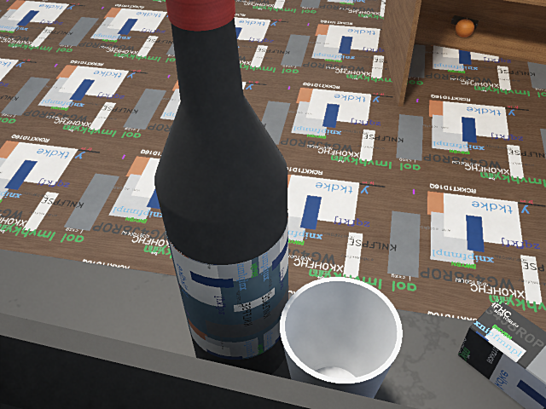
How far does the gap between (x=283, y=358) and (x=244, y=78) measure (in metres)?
1.505

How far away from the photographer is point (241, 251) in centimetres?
32.0

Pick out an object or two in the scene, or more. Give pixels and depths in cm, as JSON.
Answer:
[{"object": "cup", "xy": [340, 335], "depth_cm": 41.4}]

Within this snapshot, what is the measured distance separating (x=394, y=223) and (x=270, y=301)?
1083mm

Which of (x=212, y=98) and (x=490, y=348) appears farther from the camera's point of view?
(x=490, y=348)

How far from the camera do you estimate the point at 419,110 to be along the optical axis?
1.719 metres

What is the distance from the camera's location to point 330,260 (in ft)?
4.388

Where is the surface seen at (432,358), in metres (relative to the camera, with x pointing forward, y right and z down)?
(0.447, 0.124, 0.120)

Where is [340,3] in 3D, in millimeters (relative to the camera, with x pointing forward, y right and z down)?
(2180, 258, -764)

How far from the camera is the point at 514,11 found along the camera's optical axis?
198.1 centimetres

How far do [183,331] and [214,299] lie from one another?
12.9 centimetres

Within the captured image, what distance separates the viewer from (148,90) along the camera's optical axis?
1.819 metres

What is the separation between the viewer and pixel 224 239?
12.20 inches

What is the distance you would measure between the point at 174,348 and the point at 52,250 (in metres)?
1.022

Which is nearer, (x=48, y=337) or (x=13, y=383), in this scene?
(x=48, y=337)

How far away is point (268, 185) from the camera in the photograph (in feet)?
1.001

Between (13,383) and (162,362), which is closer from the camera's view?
(162,362)

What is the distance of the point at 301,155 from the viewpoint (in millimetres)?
1591
